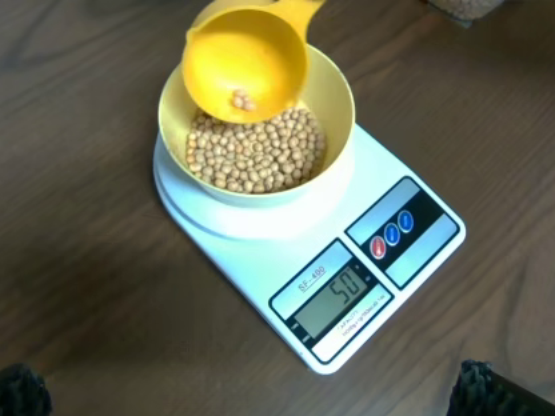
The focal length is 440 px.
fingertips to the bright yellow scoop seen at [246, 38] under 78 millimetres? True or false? False
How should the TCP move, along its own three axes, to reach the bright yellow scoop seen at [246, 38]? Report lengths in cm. Left 0.2 centimetres / up 6.8 centimetres / forward 17.9 centimetres
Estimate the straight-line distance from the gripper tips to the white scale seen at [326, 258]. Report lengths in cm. Roughly 20.5 centimetres
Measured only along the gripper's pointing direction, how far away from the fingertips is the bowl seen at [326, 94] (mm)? Roughly 231 millimetres
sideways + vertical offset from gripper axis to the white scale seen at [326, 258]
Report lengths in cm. Right 5.1 centimetres / down 6.7 centimetres
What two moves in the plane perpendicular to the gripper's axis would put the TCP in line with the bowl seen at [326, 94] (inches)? Right 2.0 inches / up 1.3 inches
